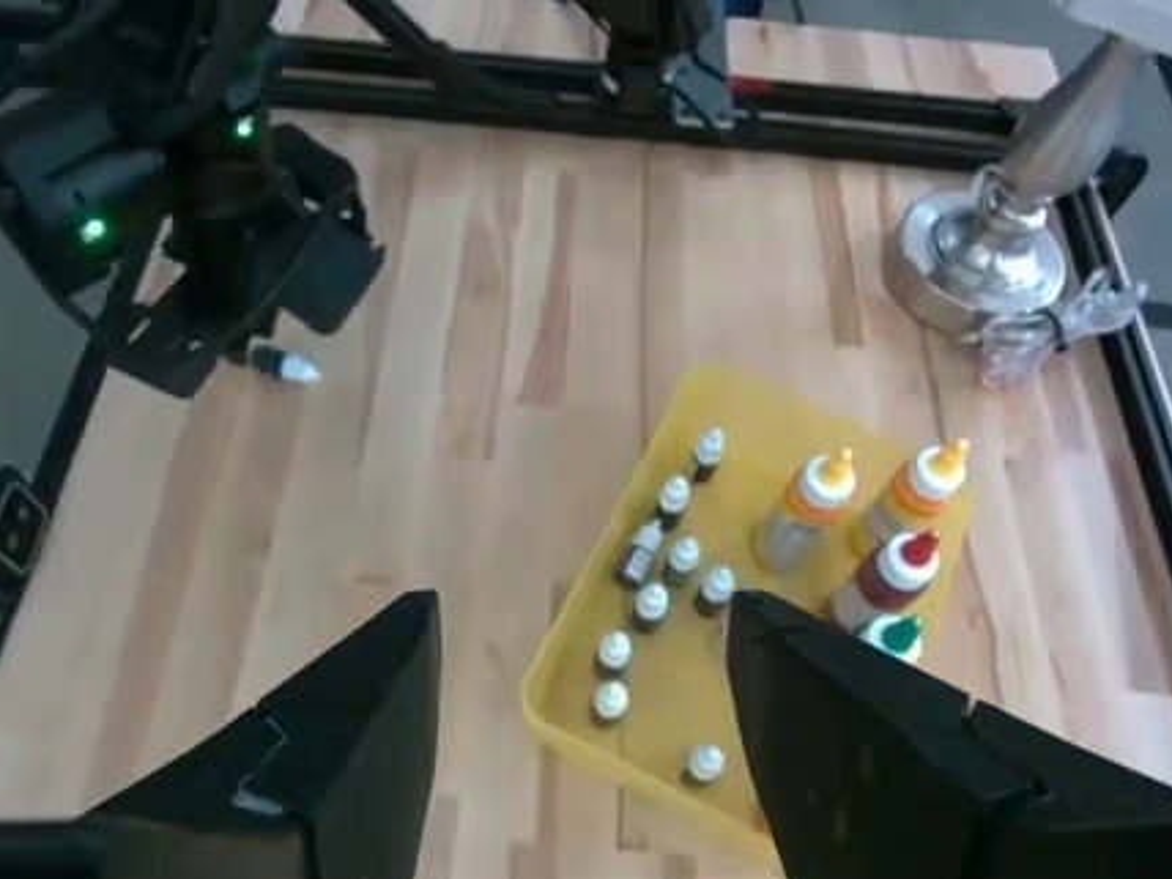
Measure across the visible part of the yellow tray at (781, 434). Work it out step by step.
Actual size ≈ 25.8 cm
Opposite edges: (636, 792), (808, 407)
Size in the image = √((808 − 636)² + (792 − 407)²) = 422 px
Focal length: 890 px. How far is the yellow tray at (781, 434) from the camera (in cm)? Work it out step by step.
Distance from the camera = focal length × actual size ÷ size in the image = 890 × 25.8 ÷ 422 = 54.4 cm
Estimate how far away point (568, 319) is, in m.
0.66
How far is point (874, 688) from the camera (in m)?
0.08
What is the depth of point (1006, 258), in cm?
64.0
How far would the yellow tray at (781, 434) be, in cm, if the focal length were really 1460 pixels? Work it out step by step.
Distance from the camera = focal length × actual size ÷ size in the image = 1460 × 25.8 ÷ 422 = 89.3 cm
